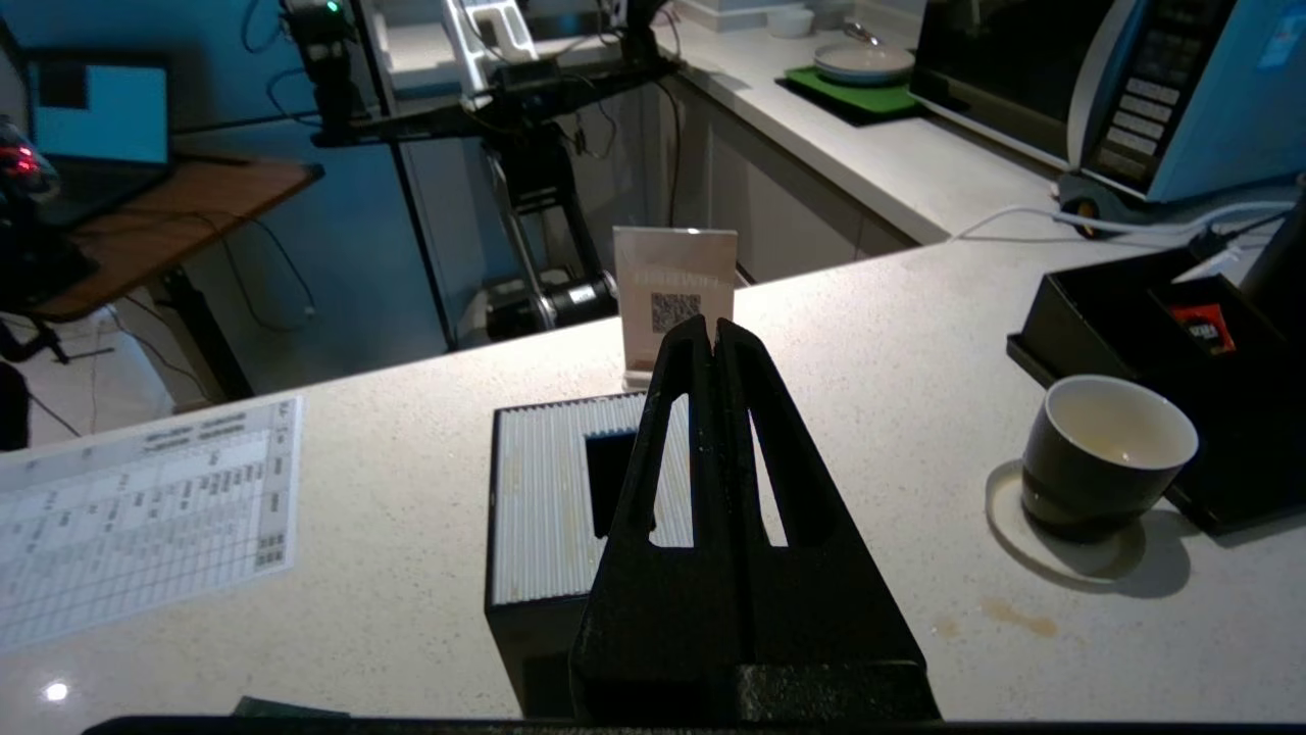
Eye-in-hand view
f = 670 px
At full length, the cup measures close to 119 mm.
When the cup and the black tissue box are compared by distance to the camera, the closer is the black tissue box.
